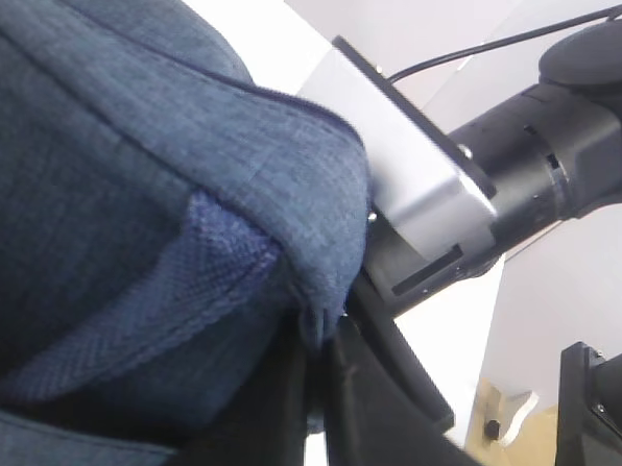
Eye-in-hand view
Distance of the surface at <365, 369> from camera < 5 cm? No
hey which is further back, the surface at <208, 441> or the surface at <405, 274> surface at <405, 274>
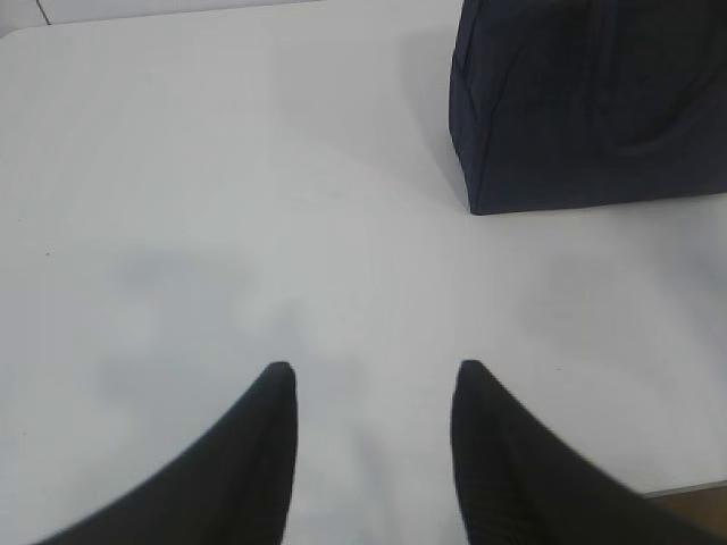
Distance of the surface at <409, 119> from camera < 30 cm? No
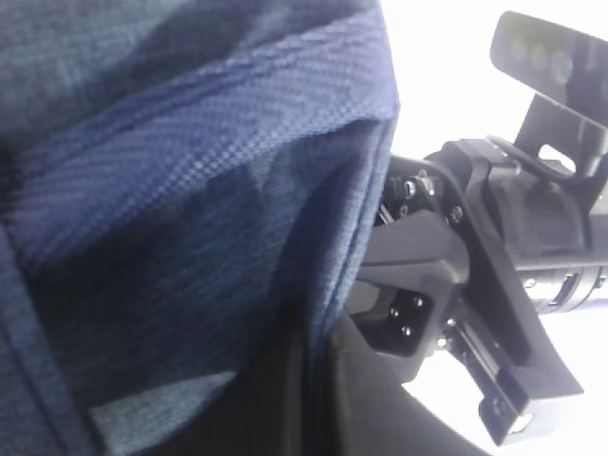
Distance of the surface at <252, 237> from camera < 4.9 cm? No
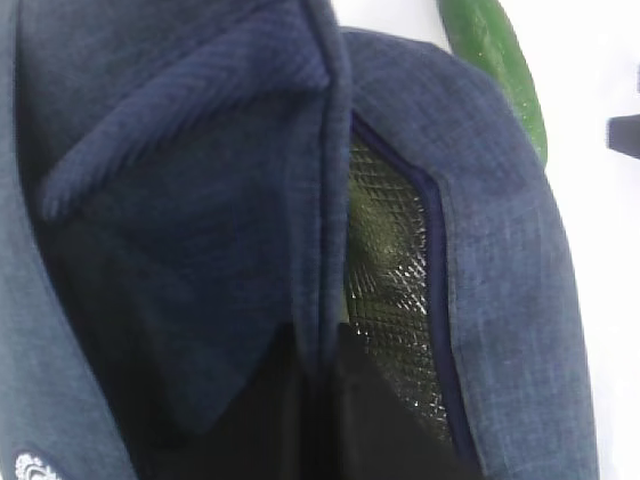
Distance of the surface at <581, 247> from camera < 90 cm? Yes
